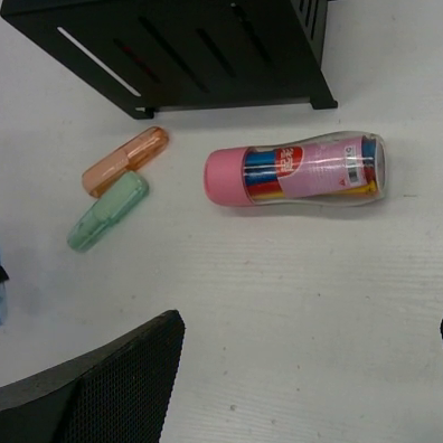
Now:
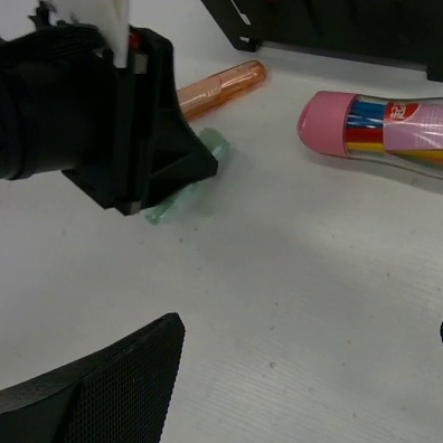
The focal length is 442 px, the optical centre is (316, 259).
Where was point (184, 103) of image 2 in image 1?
[95, 181]
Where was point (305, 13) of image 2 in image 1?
[186, 77]
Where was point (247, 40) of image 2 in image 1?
[143, 110]
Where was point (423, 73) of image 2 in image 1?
[308, 104]
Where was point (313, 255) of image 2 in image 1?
[248, 294]
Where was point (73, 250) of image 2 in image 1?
[17, 346]
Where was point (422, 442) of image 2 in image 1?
out of view
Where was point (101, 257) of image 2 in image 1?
[46, 347]
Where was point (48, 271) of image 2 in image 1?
out of view
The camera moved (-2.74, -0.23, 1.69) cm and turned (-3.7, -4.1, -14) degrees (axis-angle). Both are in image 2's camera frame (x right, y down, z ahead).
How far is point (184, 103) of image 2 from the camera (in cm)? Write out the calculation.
Same point in image 1: (95, 181)
Lens distortion: small
With the camera's turn undone = (95, 181) rotated by (3.7, 4.1, 14) degrees = (158, 107)
Disparity in x = 158 − 184 = -26 px
Pixels from centre = 158 − 316 = -158 px
Depth = (focal length × move right − pixels from centre × move ahead) ÷ disparity = (442 × (-2.74) − (-158) × 1.69) ÷ (-26) = (-1211.08 − (-267.02)) ÷ (-26) = -944.06 ÷ (-26) = 36.3 cm
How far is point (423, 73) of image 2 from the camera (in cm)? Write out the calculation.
Same point in image 1: (308, 104)
Lens distortion: small
With the camera's turn undone = (308, 104) rotated by (3.7, 4.1, 14) degrees = (382, 77)
Disparity in x = 382 − 423 = -41 px
Pixels from centre = 382 − 316 = 66 px
Depth = (focal length × move right − pixels from centre × move ahead) ÷ disparity = (442 × (-2.74) − 66 × 1.69) ÷ (-41) = (-1211.08 − 111.54) ÷ (-41) = -1322.62 ÷ (-41) = 32.3 cm
